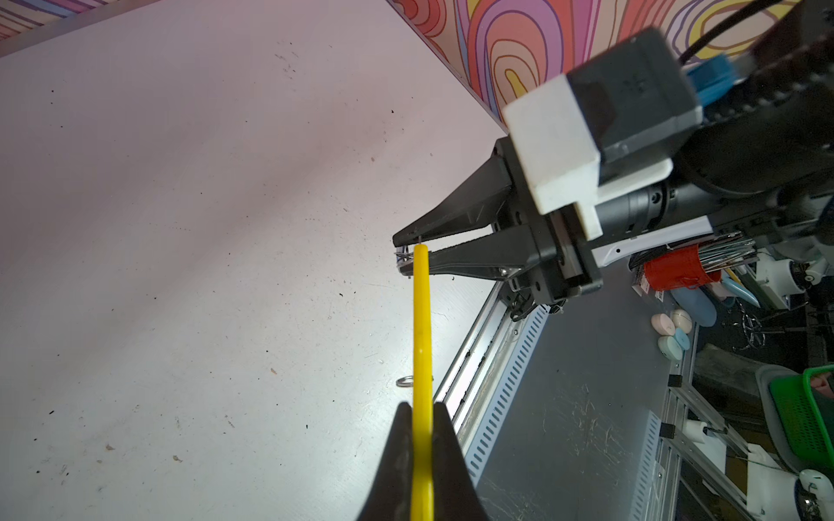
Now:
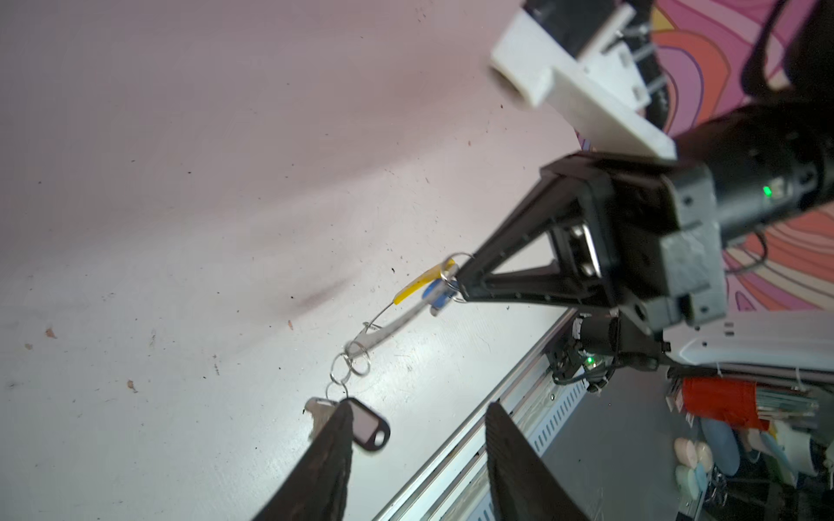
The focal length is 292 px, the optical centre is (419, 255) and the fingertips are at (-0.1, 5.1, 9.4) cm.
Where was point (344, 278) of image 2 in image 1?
[303, 319]
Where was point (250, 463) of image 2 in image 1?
[281, 475]
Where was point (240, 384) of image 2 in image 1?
[252, 427]
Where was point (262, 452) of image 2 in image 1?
[286, 465]
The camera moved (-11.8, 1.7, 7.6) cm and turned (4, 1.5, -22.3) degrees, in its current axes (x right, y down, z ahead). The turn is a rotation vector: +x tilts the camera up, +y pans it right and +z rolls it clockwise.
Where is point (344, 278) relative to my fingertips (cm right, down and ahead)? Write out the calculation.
In image 1: (303, 319)
Lens distortion: small
Corrected for the turn = (303, 319) rotated by (-4, -1.5, 22.3) degrees = (273, 289)
Parallax in x = 273 - 344 = -71 px
Pixels from centre = 273 - 419 = -146 px
Depth = (focal length × move right - pixels from centre × move ahead) / parallax = (292 × (-11.8) - (-146) × 7.6) / (-71) = (-3445.6 - (-1109.6)) / (-71) = -2336 / (-71) = 32.9 cm
Right of the camera ≈ -8.4 cm
Down from the camera ≈ 2.4 cm
From the fingertips = (right, down, depth) - fingertips = (-8.4, 2.4, 32.9) - (-0.1, 5.1, 9.4) = (-8.3, -2.7, 23.5) cm
Between the fingers? no
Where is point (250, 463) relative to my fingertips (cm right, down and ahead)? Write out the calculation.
In image 1: (281, 475)
Lens distortion: small, but non-square pixels can throw off triangulation
Depth ≈ 26.7 cm
Right of the camera ≈ -15.4 cm
Down from the camera ≈ 17.8 cm
From the fingertips = (right, down, depth) - fingertips = (-15.4, 17.8, 26.7) - (-0.1, 5.1, 9.4) = (-15.3, 12.7, 17.3) cm
Between the fingers? no
